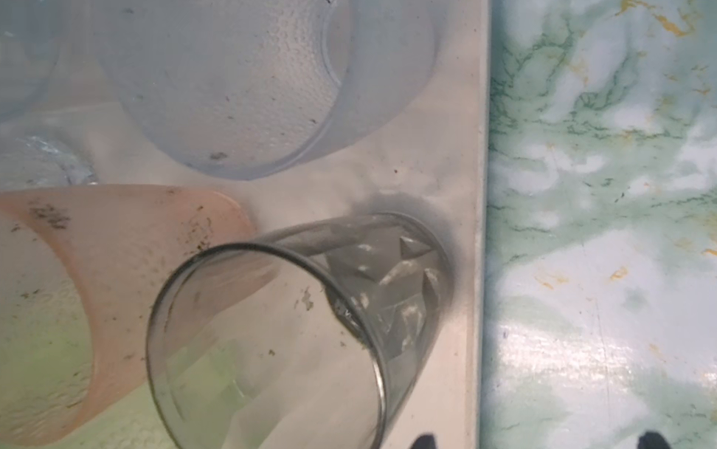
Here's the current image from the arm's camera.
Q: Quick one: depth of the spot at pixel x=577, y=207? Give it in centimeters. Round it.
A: 18
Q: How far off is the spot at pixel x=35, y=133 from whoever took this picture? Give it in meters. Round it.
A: 0.29
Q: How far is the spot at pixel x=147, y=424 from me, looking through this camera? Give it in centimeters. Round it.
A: 23
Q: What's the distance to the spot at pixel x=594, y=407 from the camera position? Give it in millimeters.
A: 191
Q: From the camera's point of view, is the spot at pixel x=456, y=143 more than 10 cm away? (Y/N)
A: Y.
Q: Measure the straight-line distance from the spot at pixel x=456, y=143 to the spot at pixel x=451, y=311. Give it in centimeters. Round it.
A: 7
